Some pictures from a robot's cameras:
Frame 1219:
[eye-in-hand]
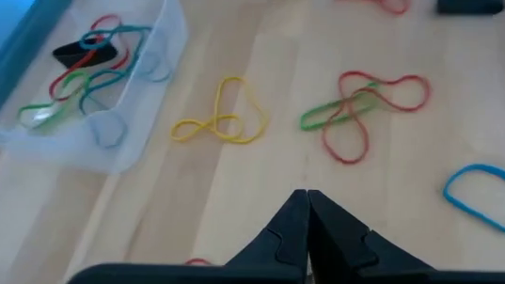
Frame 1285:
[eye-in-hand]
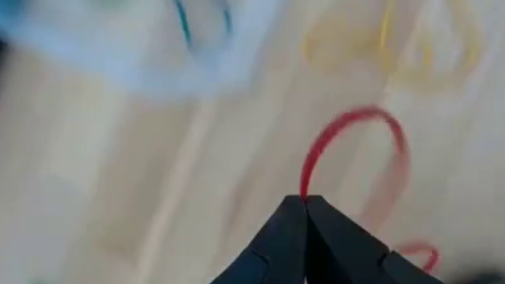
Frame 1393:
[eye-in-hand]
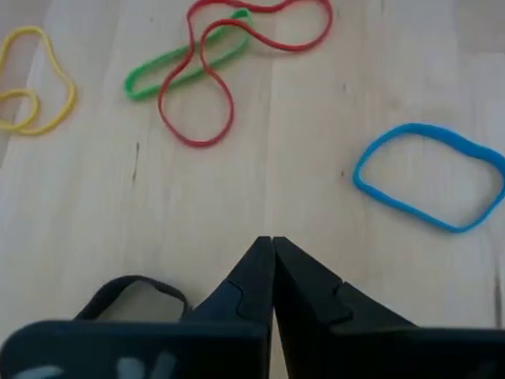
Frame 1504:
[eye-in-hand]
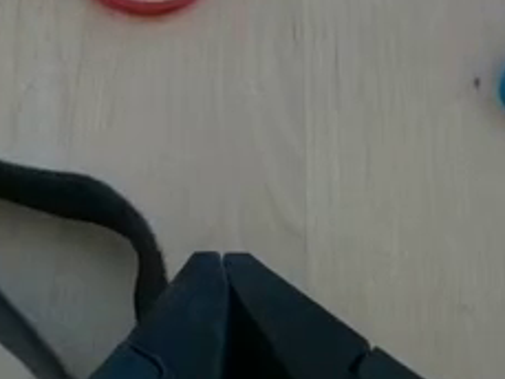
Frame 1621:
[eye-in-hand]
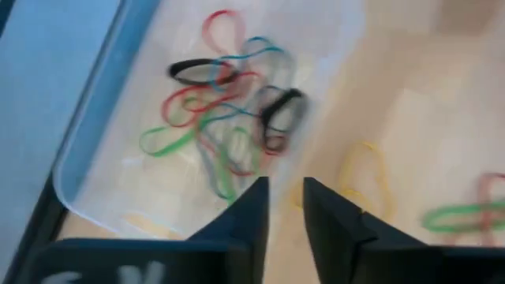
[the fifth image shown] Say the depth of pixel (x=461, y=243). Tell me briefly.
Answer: 213 mm from the camera.
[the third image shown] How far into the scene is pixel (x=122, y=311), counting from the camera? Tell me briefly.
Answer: It's 144 mm away.
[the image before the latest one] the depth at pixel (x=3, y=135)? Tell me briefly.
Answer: Roughly 133 mm from the viewpoint.
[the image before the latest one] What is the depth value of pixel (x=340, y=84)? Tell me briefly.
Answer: About 150 mm.
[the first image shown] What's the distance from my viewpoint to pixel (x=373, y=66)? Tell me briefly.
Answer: I'd estimate 284 mm.
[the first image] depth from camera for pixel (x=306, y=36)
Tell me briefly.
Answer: Pixel (x=306, y=36) sits about 310 mm away.
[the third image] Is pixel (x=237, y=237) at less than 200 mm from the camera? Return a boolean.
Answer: True
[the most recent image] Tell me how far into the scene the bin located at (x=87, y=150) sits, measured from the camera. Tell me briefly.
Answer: 239 mm or so.
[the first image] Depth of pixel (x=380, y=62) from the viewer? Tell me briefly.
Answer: Roughly 285 mm.
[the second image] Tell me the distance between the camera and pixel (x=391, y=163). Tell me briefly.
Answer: 216 mm from the camera.
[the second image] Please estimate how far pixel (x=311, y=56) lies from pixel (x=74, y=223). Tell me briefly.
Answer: Roughly 179 mm.
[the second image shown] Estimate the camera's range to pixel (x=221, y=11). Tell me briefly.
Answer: Around 240 mm.
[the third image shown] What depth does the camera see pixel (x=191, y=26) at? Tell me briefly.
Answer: The depth is 190 mm.
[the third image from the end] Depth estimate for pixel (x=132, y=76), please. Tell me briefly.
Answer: Maybe 181 mm.
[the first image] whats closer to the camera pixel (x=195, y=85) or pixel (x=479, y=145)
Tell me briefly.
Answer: Looks like pixel (x=479, y=145).
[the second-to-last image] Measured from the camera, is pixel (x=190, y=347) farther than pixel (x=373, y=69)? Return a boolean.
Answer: False
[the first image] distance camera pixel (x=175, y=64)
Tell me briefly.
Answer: Roughly 314 mm from the viewpoint.
